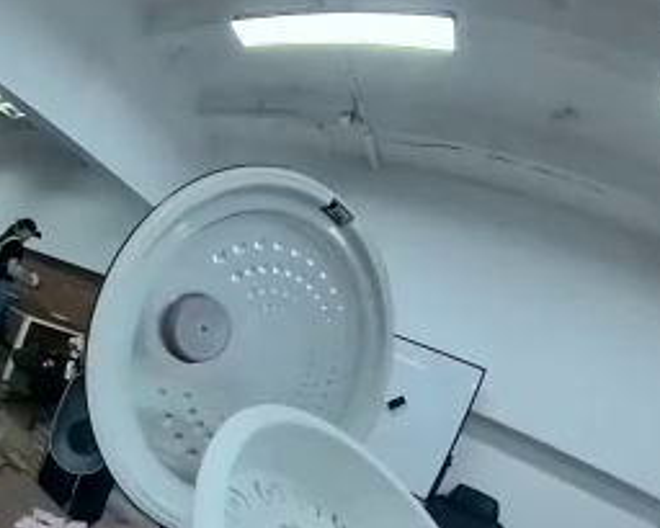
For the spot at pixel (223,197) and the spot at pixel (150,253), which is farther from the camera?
It's the spot at pixel (223,197).
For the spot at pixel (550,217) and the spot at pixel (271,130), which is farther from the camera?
It's the spot at pixel (271,130).
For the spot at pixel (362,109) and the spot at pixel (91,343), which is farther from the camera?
It's the spot at pixel (362,109).
